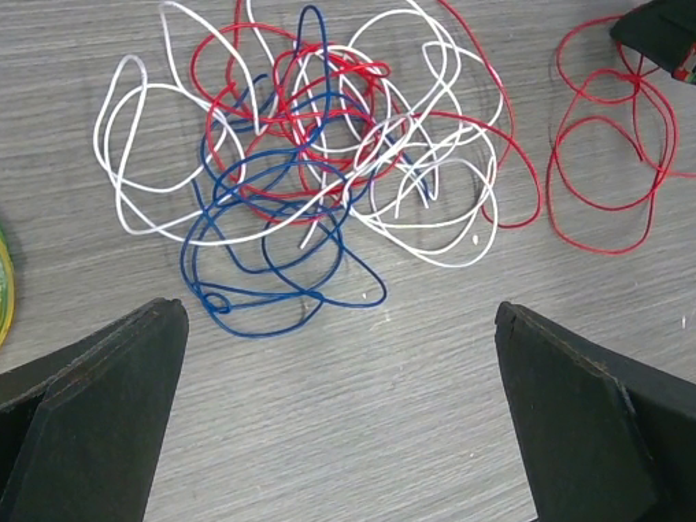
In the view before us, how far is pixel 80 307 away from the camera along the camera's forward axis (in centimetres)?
26.5

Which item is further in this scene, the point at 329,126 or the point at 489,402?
the point at 489,402

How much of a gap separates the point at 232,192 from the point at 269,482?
0.521 ft

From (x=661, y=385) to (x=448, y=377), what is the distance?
24.8cm

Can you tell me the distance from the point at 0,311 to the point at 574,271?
0.330m

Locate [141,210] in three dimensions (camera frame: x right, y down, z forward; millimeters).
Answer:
(-105, -26, 273)

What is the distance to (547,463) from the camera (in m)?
0.113

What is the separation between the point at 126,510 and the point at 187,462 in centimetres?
18.3

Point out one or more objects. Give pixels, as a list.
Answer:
- red cable (635, 85)

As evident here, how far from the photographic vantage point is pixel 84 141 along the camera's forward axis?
0.865 ft

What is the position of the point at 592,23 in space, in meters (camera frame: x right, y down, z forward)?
(0.166, -0.161, 0.358)

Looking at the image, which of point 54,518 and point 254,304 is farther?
point 254,304

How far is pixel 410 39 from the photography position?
0.317m

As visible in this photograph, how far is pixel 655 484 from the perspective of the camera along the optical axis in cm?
7.4

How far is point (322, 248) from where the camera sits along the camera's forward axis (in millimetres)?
303

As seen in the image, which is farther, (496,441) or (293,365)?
(496,441)

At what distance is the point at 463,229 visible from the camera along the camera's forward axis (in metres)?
0.330

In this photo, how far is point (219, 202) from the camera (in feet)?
0.929
